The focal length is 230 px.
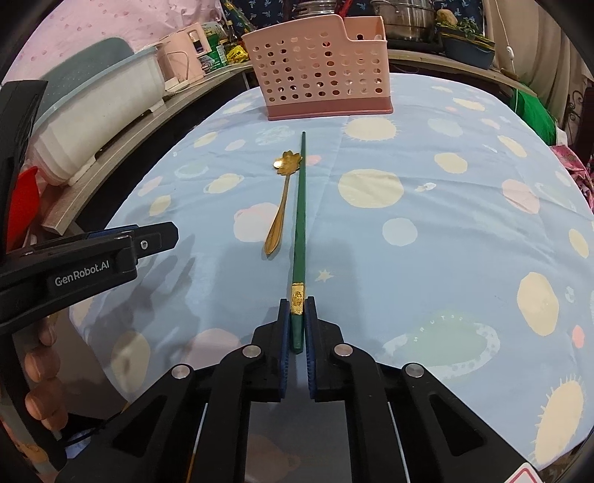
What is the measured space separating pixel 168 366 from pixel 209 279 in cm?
7.0

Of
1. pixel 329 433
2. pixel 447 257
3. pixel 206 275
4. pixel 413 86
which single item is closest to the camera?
pixel 329 433

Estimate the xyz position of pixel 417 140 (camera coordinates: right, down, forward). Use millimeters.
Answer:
(126, -116, 202)

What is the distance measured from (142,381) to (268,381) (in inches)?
5.03

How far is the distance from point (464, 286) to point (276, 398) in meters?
0.12

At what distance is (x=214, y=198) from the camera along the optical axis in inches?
8.46

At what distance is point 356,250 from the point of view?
14.4 cm

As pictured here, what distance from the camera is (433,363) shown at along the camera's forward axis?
0.09 metres

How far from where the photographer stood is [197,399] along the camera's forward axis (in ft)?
0.19

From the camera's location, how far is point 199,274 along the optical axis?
162 millimetres

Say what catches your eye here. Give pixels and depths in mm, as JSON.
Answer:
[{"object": "green chopstick", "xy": [299, 222], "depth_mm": 165}]

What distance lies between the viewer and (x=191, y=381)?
0.06 meters

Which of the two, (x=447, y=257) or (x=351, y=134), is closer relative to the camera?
(x=447, y=257)

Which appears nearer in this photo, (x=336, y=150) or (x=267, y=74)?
(x=336, y=150)

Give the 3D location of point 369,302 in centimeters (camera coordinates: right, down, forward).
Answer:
(3.9, 2.9, 12.2)

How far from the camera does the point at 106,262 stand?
7.0 centimetres

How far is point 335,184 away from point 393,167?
0.189ft

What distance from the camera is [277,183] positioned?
8.02 inches
